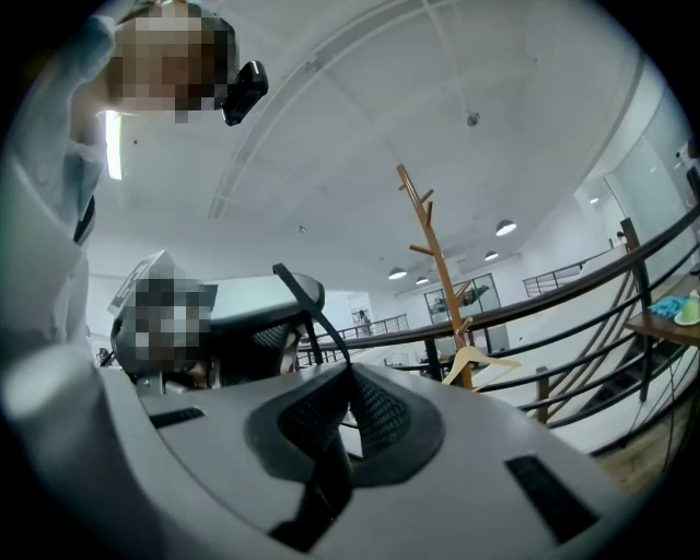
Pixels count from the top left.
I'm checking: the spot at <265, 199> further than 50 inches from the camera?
Yes.
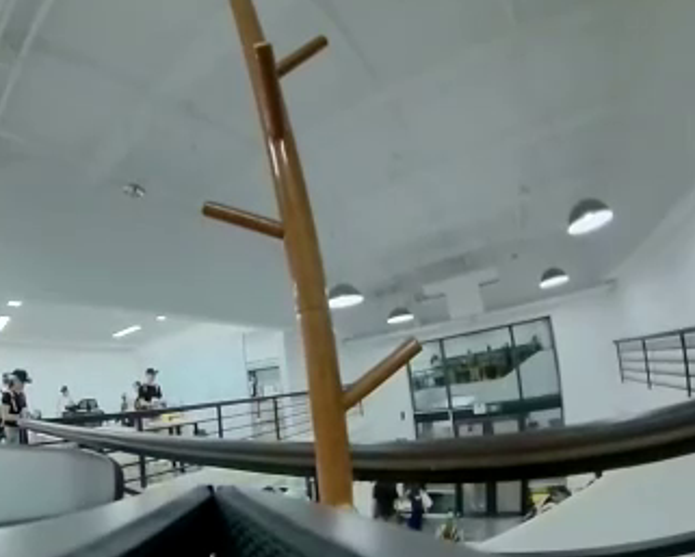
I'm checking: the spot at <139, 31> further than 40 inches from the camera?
Yes.
